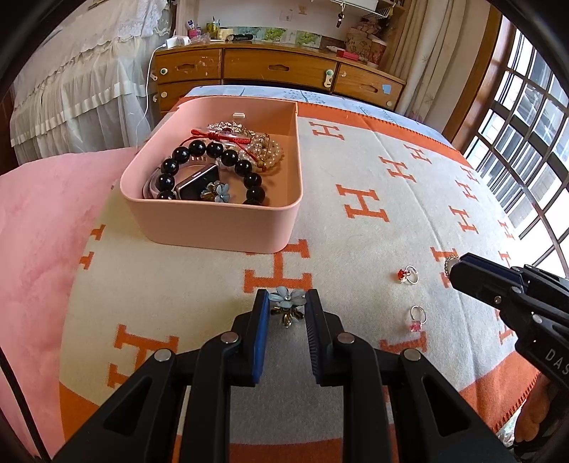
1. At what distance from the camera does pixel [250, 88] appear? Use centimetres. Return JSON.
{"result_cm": 37.6}
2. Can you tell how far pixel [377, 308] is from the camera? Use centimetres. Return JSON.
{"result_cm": 14.1}
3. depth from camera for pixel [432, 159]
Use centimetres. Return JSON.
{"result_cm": 31.2}
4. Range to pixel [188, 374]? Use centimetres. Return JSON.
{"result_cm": 6.5}
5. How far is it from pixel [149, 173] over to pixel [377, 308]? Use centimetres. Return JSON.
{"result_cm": 21.2}
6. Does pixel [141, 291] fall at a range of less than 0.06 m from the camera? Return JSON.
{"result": false}
